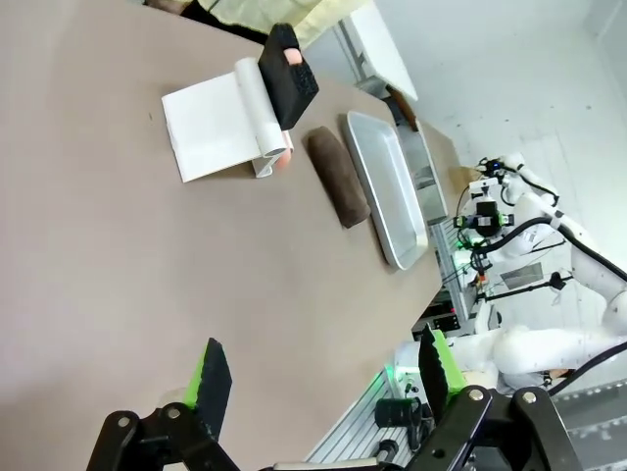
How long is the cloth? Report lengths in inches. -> 7.2 inches
